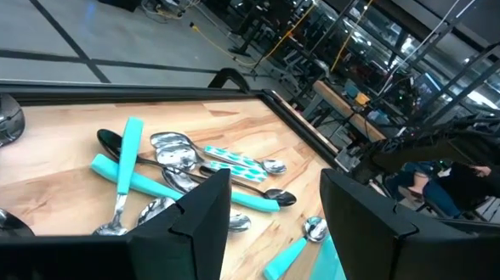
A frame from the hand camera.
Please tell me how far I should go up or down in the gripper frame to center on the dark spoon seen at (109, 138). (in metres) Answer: Down 0.054 m.
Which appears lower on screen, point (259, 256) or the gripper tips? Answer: Point (259, 256).
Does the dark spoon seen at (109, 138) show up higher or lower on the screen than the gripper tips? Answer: Higher.
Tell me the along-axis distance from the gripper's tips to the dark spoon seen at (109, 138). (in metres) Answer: 0.187 m.
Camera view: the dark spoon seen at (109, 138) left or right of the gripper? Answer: Left.
